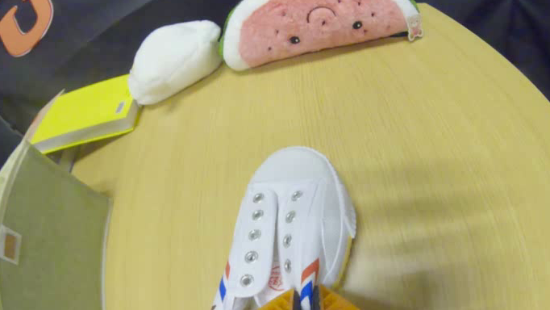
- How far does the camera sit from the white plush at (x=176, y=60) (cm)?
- Approx. 36 centimetres
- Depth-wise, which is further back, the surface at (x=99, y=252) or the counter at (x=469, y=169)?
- The surface at (x=99, y=252)
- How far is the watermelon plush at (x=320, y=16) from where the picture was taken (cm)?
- Approx. 29 centimetres
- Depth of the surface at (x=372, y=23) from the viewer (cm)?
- Approx. 30 centimetres
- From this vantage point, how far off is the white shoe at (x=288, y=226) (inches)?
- Approx. 6 inches
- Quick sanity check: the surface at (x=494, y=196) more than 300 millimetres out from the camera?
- No
